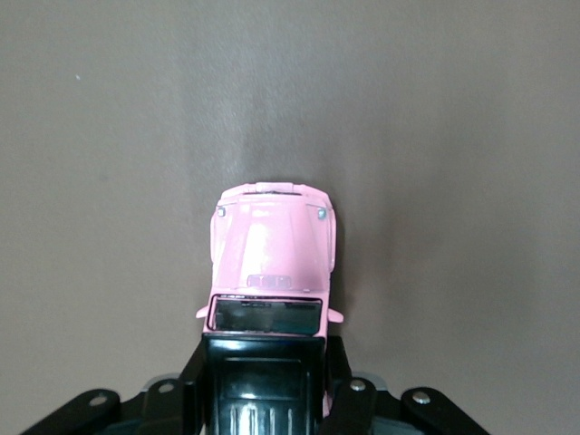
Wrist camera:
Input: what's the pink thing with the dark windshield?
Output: a toy car
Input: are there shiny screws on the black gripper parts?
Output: yes, there are silver screws on the black gripper parts.
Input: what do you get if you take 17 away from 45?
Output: 45 minus 17 is 28.
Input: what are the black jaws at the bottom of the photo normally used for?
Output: gripping and holding objects
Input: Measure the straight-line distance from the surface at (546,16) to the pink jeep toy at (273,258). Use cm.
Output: approximately 14.7 cm
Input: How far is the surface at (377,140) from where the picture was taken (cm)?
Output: approximately 15.3 cm
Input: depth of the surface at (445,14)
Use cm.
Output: approximately 14.4 cm
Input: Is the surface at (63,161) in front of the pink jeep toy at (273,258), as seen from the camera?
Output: nope
